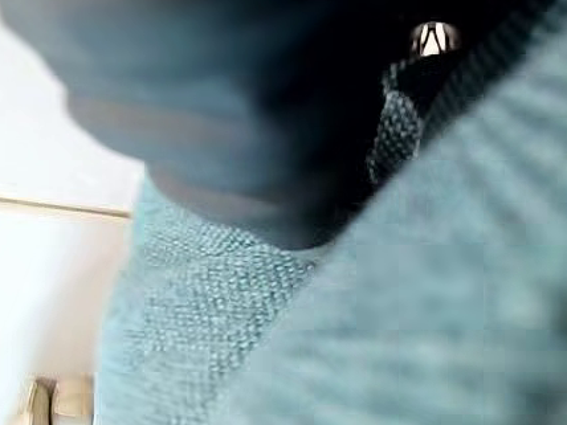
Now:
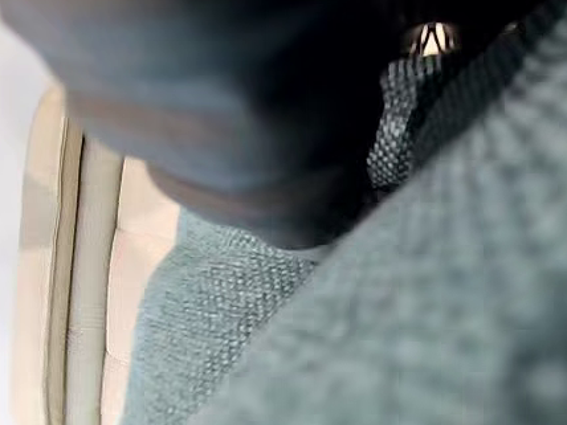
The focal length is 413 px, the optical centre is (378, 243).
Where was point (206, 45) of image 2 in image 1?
on the gripper
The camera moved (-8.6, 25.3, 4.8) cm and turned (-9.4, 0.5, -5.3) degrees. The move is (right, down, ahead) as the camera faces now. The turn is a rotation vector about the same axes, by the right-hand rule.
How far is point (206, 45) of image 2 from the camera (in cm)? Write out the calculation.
Same point in image 1: it moves with the camera, so can't triangulate
Estimated depth: about 5.7 cm
